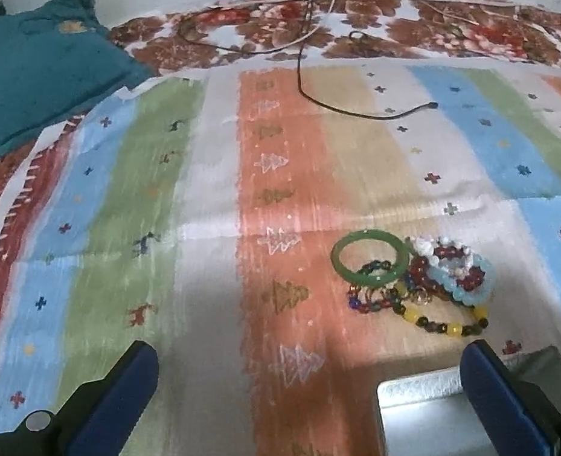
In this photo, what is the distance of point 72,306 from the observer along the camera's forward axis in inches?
13.22

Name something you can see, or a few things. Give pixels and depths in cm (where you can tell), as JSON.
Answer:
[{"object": "striped cloth", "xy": [183, 206], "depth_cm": 41.3}, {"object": "green bangle", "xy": [370, 255]}, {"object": "open box", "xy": [442, 448], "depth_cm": 21.9}, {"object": "teal cushion", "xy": [44, 73], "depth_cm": 60.8}]

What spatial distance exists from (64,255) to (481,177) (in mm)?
515

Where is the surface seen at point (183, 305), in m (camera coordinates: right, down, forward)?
(-0.089, 0.070, 0.327)

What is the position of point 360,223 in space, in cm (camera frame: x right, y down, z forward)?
(8.3, -0.5, 38.3)

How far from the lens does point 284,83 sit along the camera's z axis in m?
0.603

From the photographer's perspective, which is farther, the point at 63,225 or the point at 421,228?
the point at 63,225

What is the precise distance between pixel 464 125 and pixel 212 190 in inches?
14.80

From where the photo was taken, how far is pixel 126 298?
0.338 metres

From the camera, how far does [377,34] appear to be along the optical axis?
29.05 inches

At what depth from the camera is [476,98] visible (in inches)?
21.96

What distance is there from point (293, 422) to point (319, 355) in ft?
0.197

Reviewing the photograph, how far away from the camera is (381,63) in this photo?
2.148 ft

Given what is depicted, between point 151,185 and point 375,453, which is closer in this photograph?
point 375,453

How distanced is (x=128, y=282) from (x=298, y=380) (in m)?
0.195

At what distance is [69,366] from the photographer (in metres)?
0.290

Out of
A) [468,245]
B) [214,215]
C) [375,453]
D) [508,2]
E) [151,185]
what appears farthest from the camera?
[508,2]

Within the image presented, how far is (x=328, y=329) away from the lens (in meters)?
0.300
